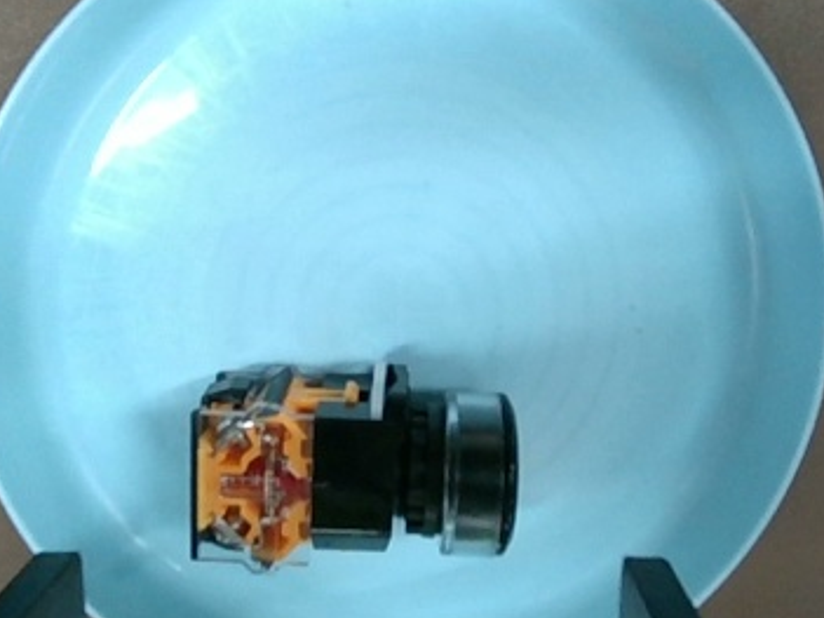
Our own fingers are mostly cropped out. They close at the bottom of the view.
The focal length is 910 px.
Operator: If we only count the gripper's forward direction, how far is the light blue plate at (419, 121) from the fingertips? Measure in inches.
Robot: Close to 1.7 in.
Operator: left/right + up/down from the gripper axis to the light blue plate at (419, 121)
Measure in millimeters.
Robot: It's 12 mm to the right and 90 mm up.
